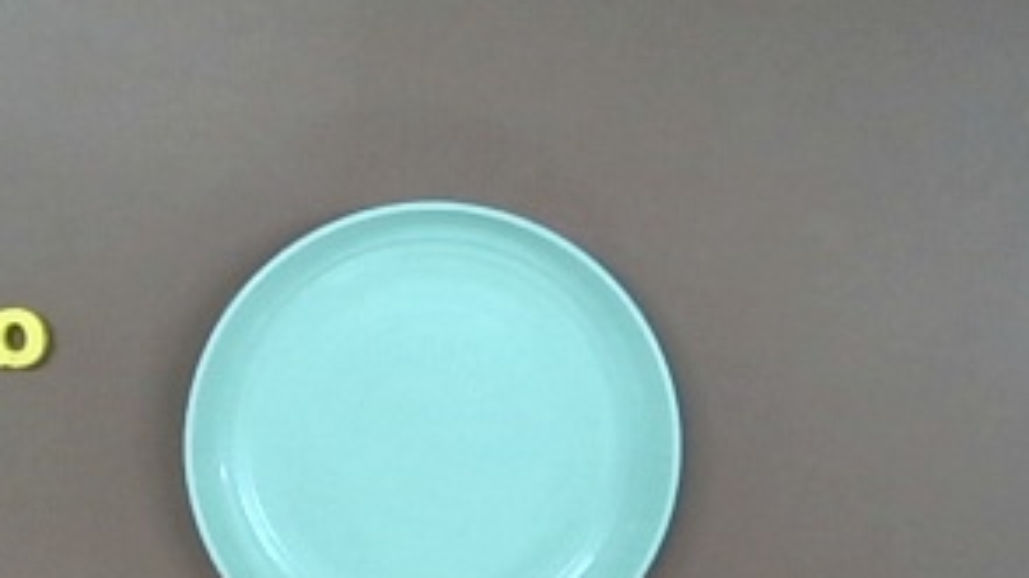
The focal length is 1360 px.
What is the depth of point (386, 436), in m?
0.562
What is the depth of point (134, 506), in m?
0.576
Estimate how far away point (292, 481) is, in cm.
56.4
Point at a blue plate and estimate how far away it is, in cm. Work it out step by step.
Pixel: (432, 408)
Opposite edges: (187, 446), (680, 446)
Size in the image = 680 − 187 = 493 px
Physical size ≈ 19.8 cm
Depth = focal length × physical size / size in the image = 1360 × 19.8 / 493 = 54.6 cm
